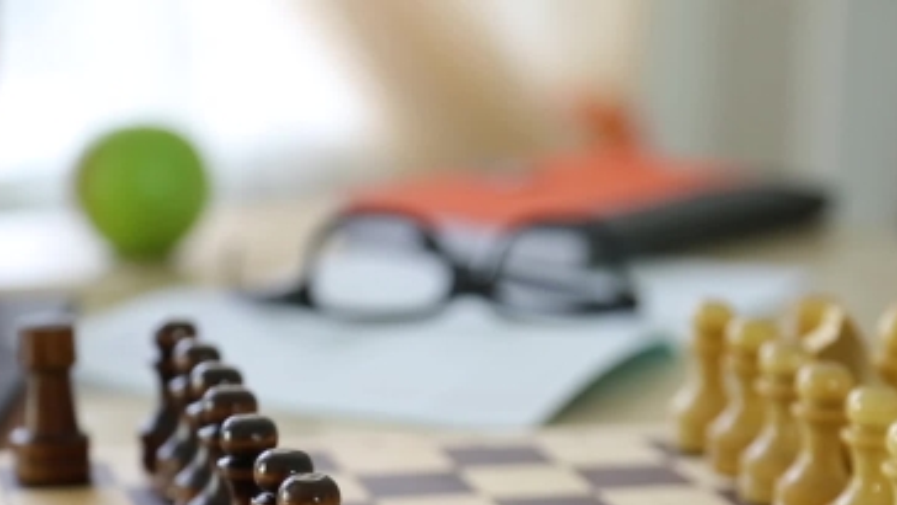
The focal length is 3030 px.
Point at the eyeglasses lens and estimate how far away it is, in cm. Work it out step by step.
Pixel: (378, 269)
Opposite edges: (311, 267), (449, 274)
Span in the image = sqrt((449 - 311)^2 + (274 - 267)^2) = 138 px
Actual span ≈ 5.4 cm
Depth = focal length * actual span / span in the image = 3030 * 5.4 / 138 = 118.6 cm
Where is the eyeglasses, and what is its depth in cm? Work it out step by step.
Pixel: (439, 274)
Opposite edges: (262, 294), (627, 269)
Span in the image = sqrt((627 - 262)^2 + (294 - 269)^2) = 366 px
Actual span ≈ 13.8 cm
Depth = focal length * actual span / span in the image = 3030 * 13.8 / 366 = 114.2 cm
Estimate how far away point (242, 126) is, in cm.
163.0
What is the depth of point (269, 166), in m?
1.643
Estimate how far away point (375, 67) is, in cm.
164.4
